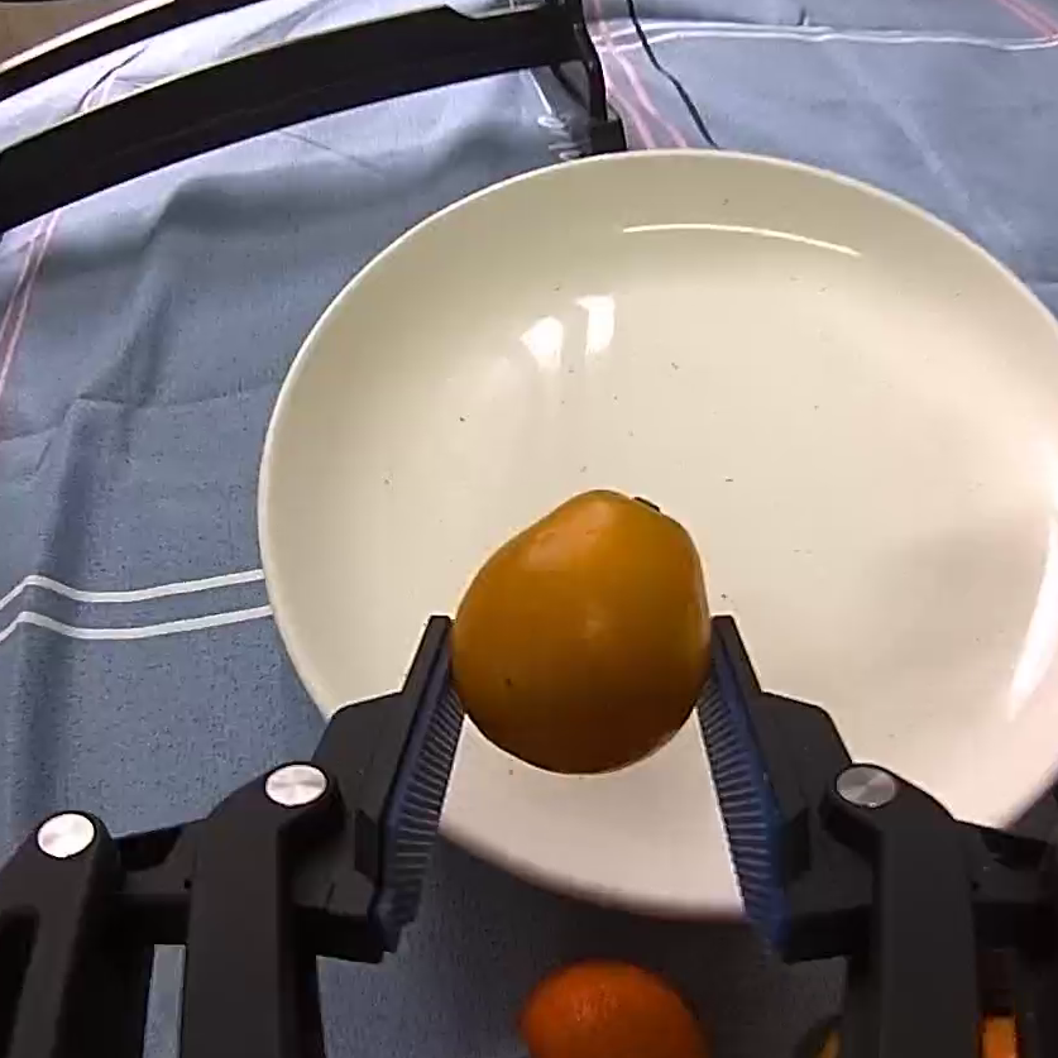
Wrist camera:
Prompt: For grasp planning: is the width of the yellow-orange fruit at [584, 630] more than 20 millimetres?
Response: yes

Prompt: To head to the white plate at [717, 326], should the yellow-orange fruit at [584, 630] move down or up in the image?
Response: up

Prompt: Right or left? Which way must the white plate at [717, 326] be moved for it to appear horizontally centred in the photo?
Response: left

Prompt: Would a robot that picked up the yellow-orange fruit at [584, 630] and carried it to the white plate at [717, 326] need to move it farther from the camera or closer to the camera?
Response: farther

